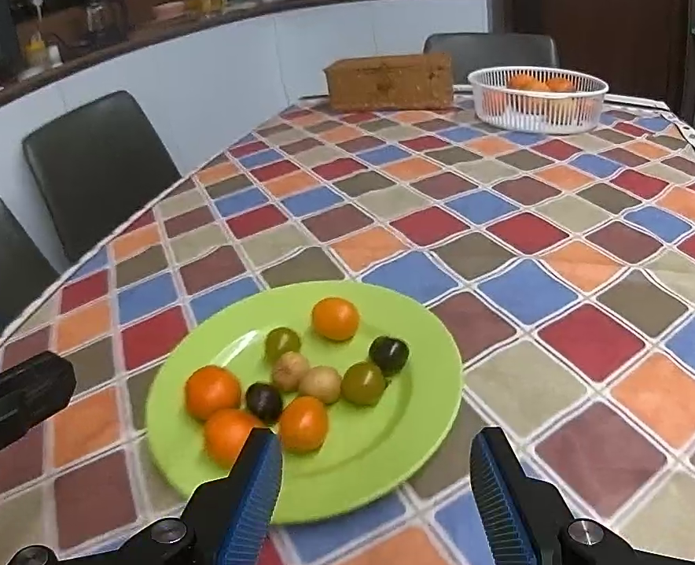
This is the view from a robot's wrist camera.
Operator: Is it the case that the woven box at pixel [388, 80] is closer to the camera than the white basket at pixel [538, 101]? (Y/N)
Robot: N
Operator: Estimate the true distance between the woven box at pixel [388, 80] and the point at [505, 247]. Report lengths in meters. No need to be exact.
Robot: 0.58
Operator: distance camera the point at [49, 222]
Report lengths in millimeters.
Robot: 988
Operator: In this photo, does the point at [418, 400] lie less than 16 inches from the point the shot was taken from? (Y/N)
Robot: Y
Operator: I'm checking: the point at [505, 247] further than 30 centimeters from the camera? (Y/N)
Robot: Y
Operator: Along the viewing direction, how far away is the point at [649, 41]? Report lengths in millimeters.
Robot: 1762
